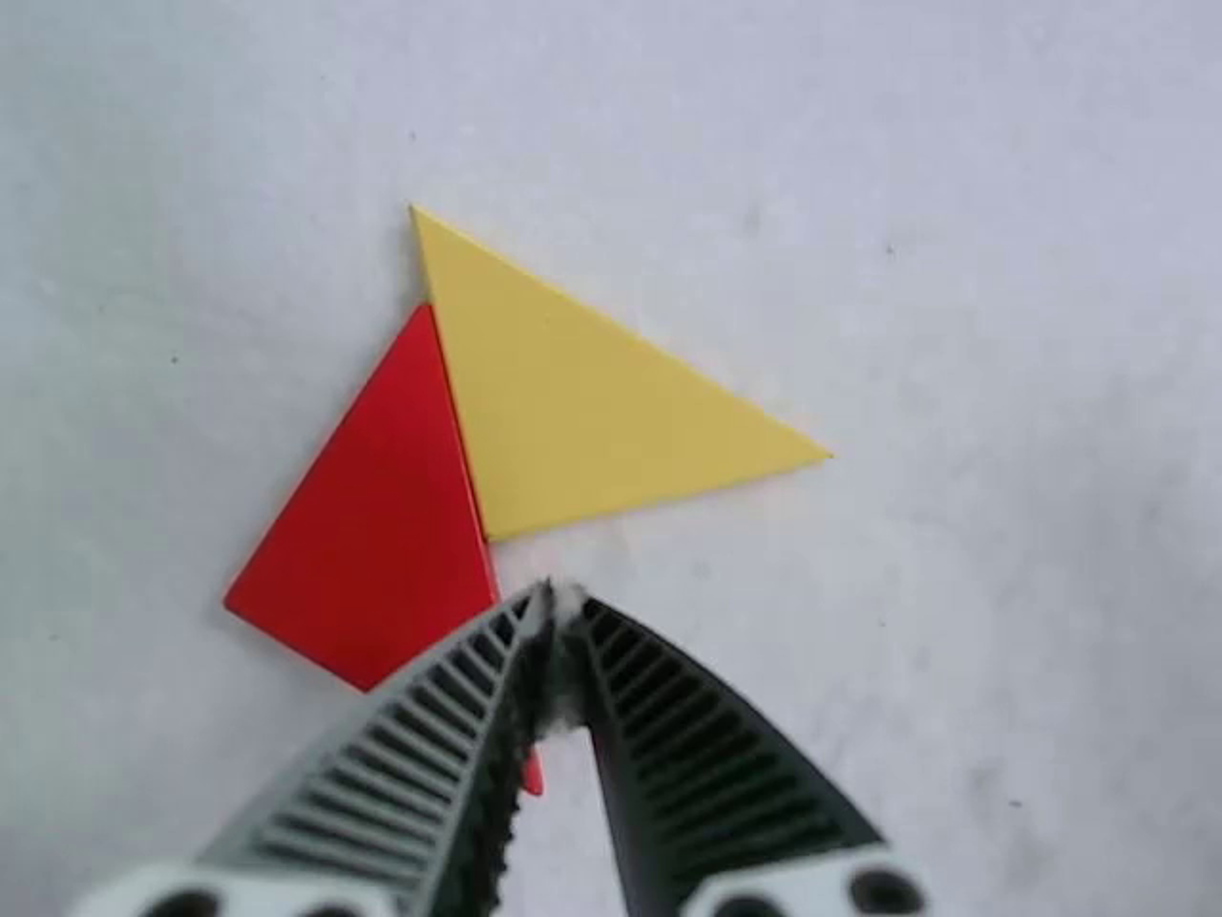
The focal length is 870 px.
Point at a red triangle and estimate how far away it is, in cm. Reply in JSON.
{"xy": [375, 533], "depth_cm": 15.9}
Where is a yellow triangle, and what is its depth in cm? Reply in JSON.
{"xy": [590, 402], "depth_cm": 15.7}
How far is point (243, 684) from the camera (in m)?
0.159
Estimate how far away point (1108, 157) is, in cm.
16.3
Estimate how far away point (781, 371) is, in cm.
16.0
